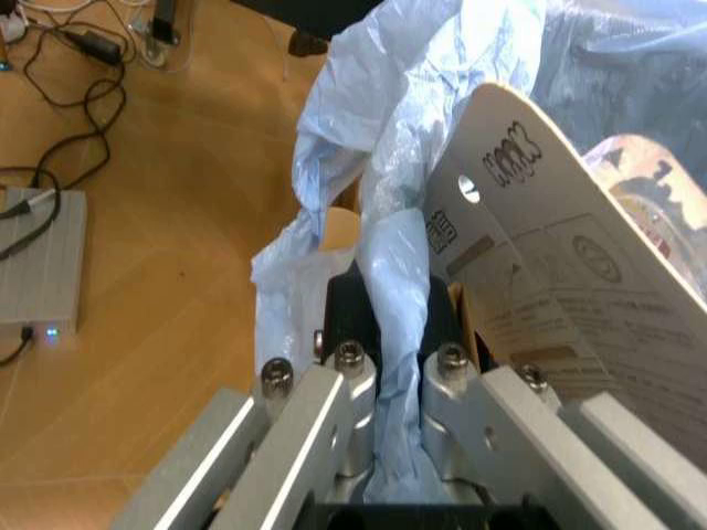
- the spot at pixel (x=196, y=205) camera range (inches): 37.8
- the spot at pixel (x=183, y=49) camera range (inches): 47.6
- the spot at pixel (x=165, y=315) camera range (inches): 31.7
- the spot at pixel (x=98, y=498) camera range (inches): 24.7
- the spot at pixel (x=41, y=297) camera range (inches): 27.1
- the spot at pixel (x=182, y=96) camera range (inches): 43.9
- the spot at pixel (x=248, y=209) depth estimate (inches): 40.2
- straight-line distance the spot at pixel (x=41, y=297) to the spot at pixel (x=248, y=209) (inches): 19.0
